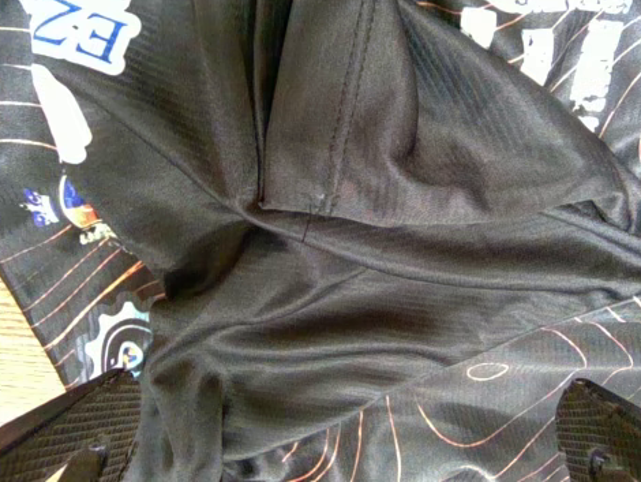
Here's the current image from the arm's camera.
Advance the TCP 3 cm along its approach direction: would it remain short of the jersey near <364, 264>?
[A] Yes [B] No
A

